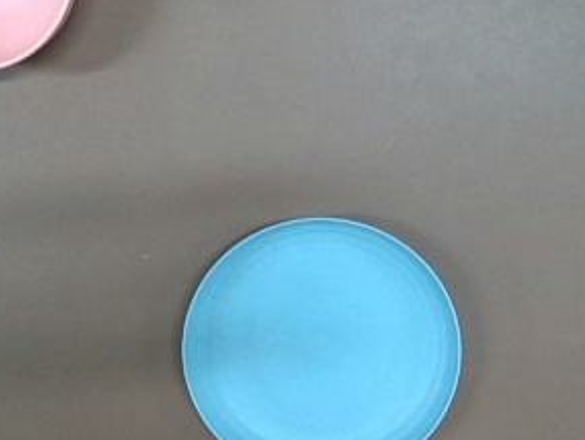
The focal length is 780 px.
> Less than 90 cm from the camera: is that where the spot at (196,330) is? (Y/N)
Y
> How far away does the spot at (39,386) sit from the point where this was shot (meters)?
About 0.599 m.
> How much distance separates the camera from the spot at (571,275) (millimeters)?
558 mm.
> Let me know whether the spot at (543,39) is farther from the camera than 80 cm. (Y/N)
N
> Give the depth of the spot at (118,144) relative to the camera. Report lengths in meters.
Close to 0.568 m.
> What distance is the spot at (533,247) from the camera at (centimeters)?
Maybe 55.7 cm.
